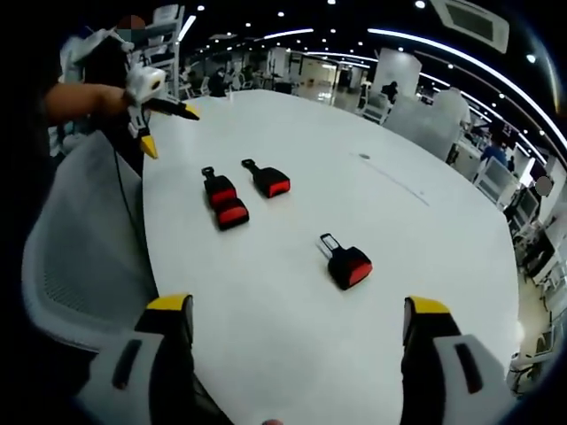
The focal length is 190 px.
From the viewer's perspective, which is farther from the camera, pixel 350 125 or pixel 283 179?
pixel 350 125

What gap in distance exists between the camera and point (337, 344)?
0.178 m

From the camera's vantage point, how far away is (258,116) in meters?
0.755

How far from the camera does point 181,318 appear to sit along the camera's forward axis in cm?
7.8

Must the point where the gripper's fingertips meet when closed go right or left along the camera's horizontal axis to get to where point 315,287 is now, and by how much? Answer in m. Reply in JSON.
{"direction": "right", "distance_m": 0.030}

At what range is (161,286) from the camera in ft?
0.655

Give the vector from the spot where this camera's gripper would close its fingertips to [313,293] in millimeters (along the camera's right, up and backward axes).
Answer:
(26, -38, -101)

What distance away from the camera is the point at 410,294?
0.751 feet

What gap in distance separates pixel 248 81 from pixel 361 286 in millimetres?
5431

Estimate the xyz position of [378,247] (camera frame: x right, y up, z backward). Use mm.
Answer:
(152, -53, -292)

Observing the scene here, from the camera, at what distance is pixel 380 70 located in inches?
135.62

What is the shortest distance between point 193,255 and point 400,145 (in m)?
0.928

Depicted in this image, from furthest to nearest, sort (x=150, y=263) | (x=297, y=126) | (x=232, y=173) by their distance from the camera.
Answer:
(x=297, y=126)
(x=232, y=173)
(x=150, y=263)

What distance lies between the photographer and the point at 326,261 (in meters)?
0.264

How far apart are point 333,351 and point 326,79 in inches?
236.00

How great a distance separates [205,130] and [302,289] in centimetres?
63.8

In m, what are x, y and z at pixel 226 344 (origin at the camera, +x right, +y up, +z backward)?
(-0.071, -0.145, -0.166)

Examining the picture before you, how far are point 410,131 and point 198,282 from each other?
1192 millimetres

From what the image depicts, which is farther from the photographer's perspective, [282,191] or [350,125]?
[350,125]

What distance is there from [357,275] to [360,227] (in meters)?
0.120

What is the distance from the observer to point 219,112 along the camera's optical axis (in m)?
0.800

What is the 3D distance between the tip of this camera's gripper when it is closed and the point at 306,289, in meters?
0.111

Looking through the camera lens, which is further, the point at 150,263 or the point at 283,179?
the point at 283,179

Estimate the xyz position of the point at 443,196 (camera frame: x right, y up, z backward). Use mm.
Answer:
(510, 66, -466)

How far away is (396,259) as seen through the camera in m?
0.275

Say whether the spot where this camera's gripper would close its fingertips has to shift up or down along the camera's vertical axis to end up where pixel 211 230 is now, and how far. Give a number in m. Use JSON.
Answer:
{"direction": "up", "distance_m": 0.039}

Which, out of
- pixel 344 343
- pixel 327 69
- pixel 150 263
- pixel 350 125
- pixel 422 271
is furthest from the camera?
pixel 327 69
